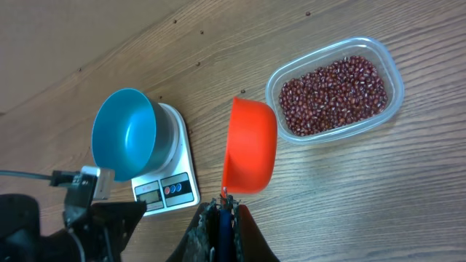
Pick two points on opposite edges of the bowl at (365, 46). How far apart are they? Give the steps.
True span ≈ 12.0 cm
Opposite edges: (319, 49), (351, 135)
Span in the image = √((351 - 319)² + (135 - 49)²) = 92 px
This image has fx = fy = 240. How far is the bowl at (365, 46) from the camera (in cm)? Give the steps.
Depth = focal length × true span / span in the image = 240 × 12.0 / 92 = 31.3 cm
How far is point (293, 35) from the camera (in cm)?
40.9
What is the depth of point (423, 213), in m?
0.296
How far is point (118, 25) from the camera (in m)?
0.560
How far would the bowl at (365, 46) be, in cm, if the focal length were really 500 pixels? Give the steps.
Depth = focal length × true span / span in the image = 500 × 12.0 / 92 = 65.2 cm
